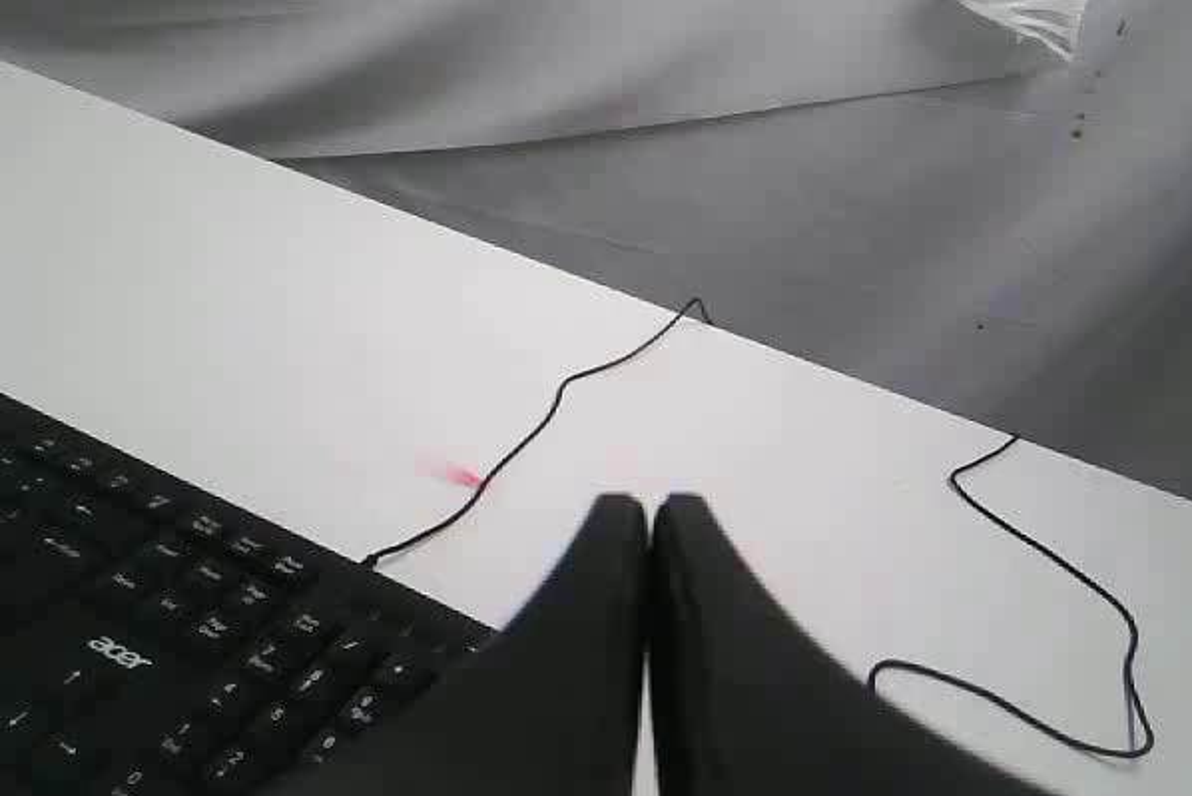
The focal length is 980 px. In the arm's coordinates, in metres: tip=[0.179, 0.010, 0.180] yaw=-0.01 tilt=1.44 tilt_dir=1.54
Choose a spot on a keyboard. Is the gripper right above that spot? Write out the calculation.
Keyboard: pixel (196, 651)
Where the gripper would land: below the image
Offset right in the image ≈ -0.105 m
Offset up in the image ≈ 0.149 m
Image right, in the arm's axes = (cos(yaw), sin(yaw)) = (cos(-0.01), sin(-0.01)) = (1.000, -0.010)
Image up, in the arm's axes = (-sin(yaw), cos(yaw)) = (0.010, 1.000)
Move = offset right · image right + offset up · image up = -0.105 · (1.000, -0.010) + 0.149 · (0.010, 1.000) = (-0.104, 0.150) m
New position = tip + move = (0.179, 0.010) + (-0.104, 0.150) = (0.075, 0.160) m
Distance to move = √((-0.104)² + 0.150²) = 0.183 m
Lined up (within 0.02 m)? 0.183 ≥ 0.02, so no
